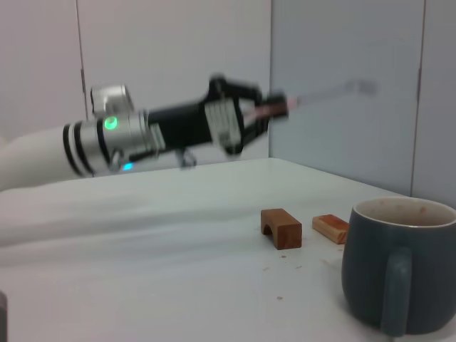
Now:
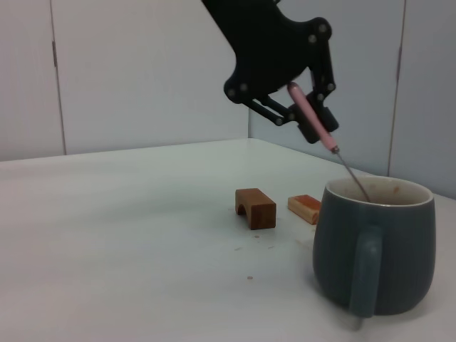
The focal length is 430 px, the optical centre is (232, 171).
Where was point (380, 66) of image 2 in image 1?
[400, 86]
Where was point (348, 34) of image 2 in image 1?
[367, 55]
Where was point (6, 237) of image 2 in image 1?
[43, 259]
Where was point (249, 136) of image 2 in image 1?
[270, 155]
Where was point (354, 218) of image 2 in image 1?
[383, 239]
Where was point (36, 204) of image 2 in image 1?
[69, 226]
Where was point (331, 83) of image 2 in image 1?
moved
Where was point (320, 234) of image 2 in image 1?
[349, 255]
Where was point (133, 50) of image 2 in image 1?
[157, 75]
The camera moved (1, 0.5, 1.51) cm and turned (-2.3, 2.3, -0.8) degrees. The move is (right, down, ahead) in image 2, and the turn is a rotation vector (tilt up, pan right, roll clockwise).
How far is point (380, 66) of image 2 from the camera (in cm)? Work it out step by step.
In image 1: (400, 86)
Lens distortion: small
With the camera's turn undone = (400, 86) rotated by (2.3, -2.3, 0.8) degrees = (383, 72)
Disparity in y = 72 - 66 = 6 px, too small to triangulate
Depth ≈ 68.8 cm
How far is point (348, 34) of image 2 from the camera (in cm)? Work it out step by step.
In image 1: (367, 55)
Lens distortion: small
With the camera's turn undone = (367, 55) rotated by (2.3, -2.3, 0.8) degrees = (351, 40)
Disparity in y = 40 - 34 = 6 px, too small to triangulate
Depth ≈ 73.5 cm
